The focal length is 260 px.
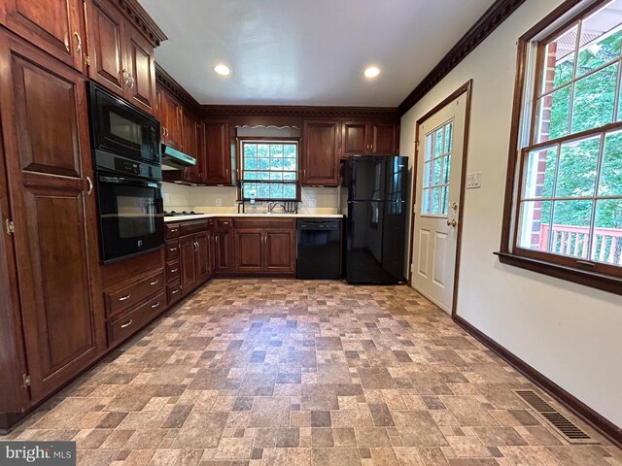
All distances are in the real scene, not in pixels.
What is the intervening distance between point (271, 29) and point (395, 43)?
105 cm

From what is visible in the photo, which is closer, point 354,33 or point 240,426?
point 240,426

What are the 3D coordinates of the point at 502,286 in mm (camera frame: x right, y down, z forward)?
(1336, 375, 1807)

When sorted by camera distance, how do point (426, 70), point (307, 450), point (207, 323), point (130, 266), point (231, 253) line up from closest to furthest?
1. point (307, 450)
2. point (130, 266)
3. point (207, 323)
4. point (426, 70)
5. point (231, 253)

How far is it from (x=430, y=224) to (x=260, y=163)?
260cm

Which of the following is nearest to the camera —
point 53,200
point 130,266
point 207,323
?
point 53,200

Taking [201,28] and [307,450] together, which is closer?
[307,450]

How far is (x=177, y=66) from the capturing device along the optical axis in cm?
265

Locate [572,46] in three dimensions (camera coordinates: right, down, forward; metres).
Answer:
(1.44, -1.03, 1.43)

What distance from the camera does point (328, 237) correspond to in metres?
3.58

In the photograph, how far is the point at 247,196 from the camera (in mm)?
4070

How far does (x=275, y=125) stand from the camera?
3773 millimetres

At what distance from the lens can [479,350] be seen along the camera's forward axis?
6.14 feet

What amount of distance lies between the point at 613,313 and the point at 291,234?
294 centimetres

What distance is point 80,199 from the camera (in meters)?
1.46

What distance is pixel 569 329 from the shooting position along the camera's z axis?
4.43ft

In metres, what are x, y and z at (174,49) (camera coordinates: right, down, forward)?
(-1.24, -1.67, 2.36)

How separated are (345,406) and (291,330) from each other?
89cm

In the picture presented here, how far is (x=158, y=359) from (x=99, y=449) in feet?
2.17

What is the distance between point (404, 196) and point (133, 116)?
2922 millimetres

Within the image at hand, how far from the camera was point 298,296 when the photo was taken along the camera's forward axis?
2969 mm

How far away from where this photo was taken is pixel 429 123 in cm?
292

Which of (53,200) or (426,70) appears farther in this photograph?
(426,70)
